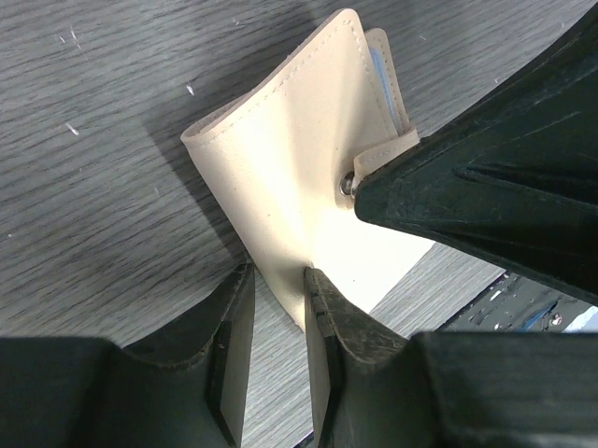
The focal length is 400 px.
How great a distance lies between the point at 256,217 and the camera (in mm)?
129

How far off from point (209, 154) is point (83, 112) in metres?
0.035

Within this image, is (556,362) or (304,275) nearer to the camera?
(556,362)

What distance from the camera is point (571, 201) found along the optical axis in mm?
99

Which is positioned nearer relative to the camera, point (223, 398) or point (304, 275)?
point (223, 398)

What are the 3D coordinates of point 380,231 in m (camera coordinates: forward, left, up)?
(0.162, -0.032, -0.003)

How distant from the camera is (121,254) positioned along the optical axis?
0.403ft

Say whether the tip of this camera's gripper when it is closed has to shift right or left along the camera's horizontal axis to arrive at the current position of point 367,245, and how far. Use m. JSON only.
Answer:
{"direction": "right", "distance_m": 0.036}

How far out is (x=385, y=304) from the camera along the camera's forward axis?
8.08 inches

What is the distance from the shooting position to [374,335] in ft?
0.271

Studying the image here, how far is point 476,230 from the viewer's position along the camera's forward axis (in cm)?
12.1

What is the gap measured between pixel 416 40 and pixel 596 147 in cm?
9.0

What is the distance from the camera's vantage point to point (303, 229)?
13.9 cm

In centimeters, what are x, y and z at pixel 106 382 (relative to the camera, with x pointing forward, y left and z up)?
(3.3, 1.6, -1.3)

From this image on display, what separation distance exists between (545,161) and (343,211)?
64mm

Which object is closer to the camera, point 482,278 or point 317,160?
point 317,160

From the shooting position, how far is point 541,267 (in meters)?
0.111

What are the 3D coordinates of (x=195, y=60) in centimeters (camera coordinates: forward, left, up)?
(11.8, 3.1, 4.8)

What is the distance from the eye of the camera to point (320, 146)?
0.429ft

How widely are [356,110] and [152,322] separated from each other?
9.9cm

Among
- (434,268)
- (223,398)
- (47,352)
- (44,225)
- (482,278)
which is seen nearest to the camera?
(47,352)

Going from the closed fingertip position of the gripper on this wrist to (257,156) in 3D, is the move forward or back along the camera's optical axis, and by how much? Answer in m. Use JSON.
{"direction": "back", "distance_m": 0.030}

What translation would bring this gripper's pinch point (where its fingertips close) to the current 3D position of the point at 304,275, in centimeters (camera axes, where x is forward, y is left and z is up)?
(-0.6, -1.1, 0.0)

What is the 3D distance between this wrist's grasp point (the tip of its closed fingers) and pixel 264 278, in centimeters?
0.4

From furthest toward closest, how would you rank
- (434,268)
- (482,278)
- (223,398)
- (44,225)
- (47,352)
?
(482,278) → (434,268) → (44,225) → (223,398) → (47,352)

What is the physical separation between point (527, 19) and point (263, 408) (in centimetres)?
22.2

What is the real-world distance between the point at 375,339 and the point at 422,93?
128 mm
